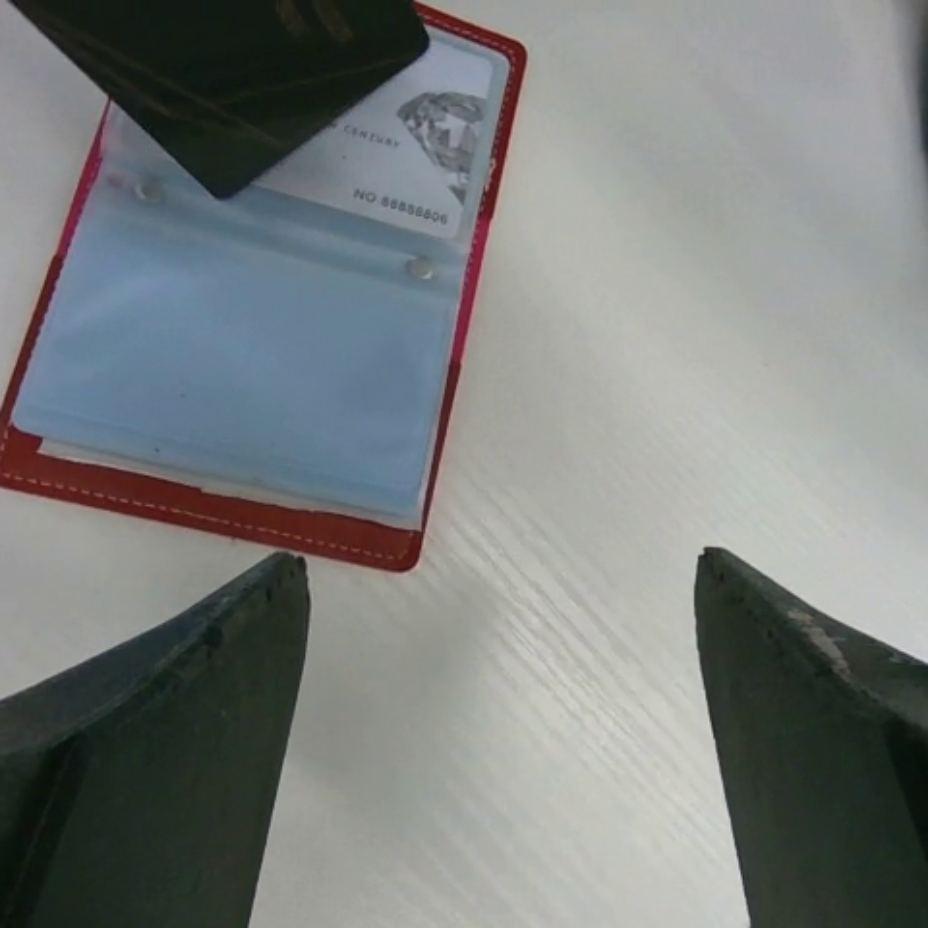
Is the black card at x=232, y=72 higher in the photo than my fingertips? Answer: Yes
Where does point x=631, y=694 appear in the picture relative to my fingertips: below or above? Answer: Below
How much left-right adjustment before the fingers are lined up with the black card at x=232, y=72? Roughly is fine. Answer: Left by 2in
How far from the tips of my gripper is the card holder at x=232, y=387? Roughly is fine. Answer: Approximately 4in
